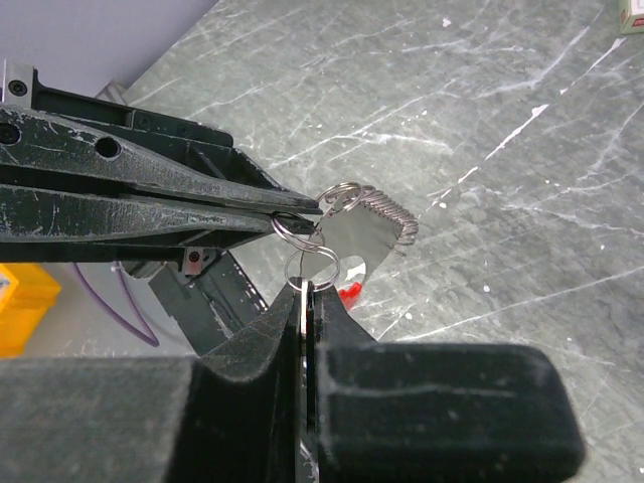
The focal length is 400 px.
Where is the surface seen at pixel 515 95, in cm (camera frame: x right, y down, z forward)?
(23.2, -17.9, 49.0)

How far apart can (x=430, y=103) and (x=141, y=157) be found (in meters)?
0.447

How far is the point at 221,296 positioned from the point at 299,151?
0.747ft

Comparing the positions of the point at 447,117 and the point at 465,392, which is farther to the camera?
the point at 447,117

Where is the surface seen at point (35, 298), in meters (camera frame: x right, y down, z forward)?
(-0.441, 0.090, 0.588)

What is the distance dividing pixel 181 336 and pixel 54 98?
0.430 m

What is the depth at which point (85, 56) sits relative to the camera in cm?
61.8

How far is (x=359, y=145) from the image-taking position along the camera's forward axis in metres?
0.534

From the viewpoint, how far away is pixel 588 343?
41.6cm

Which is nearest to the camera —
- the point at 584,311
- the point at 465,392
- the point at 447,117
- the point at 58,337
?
the point at 465,392

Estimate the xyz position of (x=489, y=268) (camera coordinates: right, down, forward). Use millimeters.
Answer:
(186, 34, 458)

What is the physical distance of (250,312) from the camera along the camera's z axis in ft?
1.729

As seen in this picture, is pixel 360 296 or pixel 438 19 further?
pixel 438 19

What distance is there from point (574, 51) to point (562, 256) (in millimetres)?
255

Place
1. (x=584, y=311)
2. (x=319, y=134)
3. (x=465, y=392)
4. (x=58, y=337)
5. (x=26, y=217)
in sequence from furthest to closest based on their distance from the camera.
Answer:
(x=58, y=337) > (x=319, y=134) > (x=584, y=311) > (x=26, y=217) > (x=465, y=392)

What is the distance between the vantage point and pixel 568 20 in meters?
0.490

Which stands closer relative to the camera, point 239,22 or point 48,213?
point 48,213

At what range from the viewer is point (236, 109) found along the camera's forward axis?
60.2cm

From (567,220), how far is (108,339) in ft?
2.077

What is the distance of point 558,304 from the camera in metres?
0.431

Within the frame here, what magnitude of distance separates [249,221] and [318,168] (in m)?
0.406

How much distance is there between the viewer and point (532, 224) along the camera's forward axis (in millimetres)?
454

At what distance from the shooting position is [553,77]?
481mm
